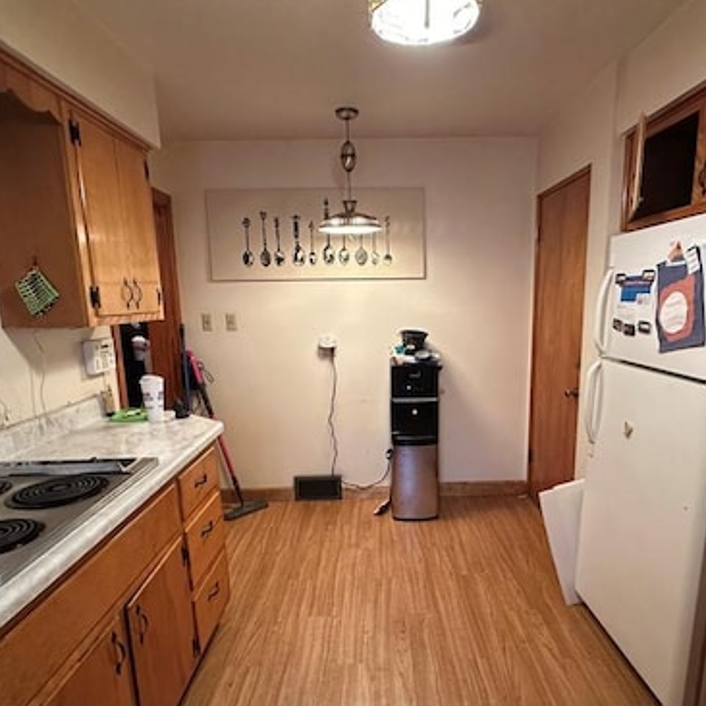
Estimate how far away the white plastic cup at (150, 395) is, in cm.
217.8
